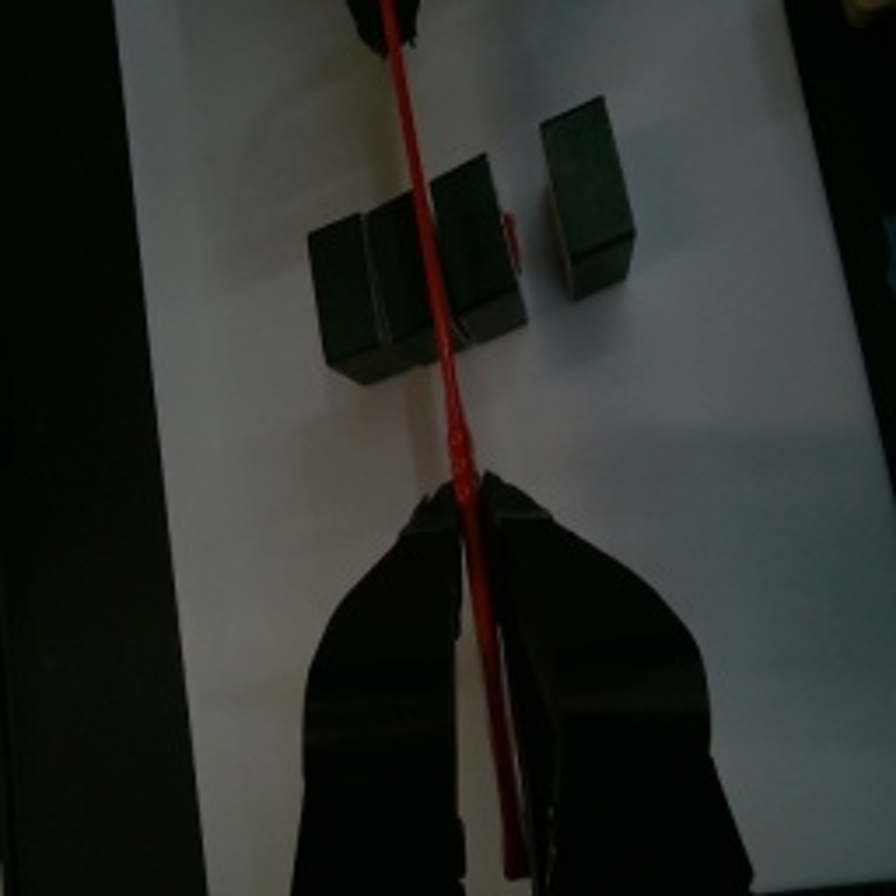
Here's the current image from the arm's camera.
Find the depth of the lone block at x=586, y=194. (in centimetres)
roughly 17.5 centimetres
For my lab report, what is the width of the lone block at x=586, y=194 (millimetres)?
roughly 24 millimetres
